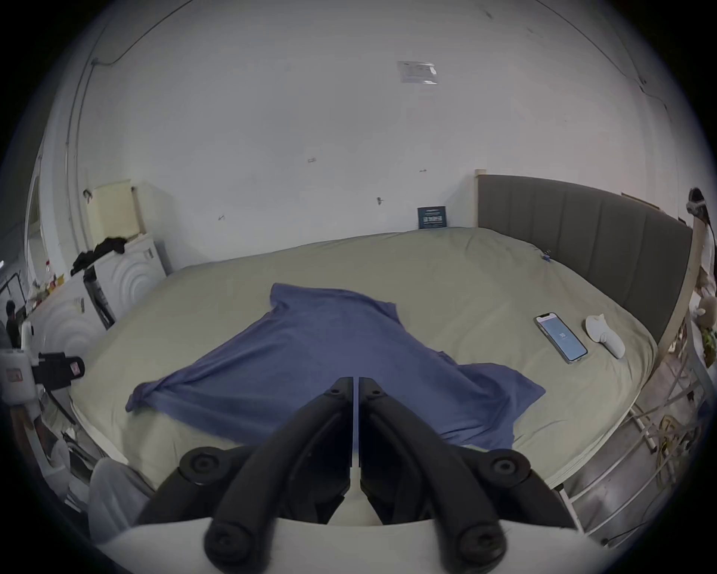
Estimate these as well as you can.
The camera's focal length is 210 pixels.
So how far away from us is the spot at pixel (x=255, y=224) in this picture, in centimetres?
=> 113.9 centimetres
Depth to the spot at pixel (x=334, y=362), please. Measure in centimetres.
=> 35.8 centimetres
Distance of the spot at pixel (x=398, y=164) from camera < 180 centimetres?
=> yes
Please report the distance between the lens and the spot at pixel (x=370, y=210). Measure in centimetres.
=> 114.0 centimetres
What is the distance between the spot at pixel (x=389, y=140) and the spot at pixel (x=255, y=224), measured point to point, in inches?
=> 35.6 inches
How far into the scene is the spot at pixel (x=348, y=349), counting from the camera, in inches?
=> 15.1 inches
